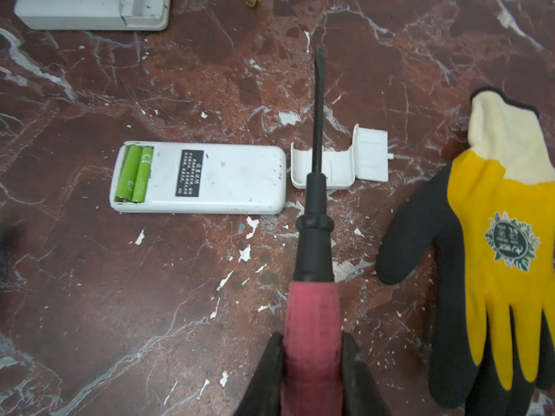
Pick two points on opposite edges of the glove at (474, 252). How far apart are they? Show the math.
Physical size ≈ 12.9 cm
Edge pixels: (378, 254), (553, 251)
Size in pixels = sqrt((553 - 378)^2 + (254 - 251)^2) = 175 px
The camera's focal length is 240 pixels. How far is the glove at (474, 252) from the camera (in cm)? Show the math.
Distance = focal length * physical size / size in pixels = 240 * 12.9 / 175 = 17.7 cm
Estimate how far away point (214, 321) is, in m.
0.175
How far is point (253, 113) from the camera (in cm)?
22.3
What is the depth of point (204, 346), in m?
0.170
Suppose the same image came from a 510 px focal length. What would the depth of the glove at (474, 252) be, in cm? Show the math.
Distance = focal length * physical size / size in pixels = 510 * 12.9 / 175 = 37.6 cm
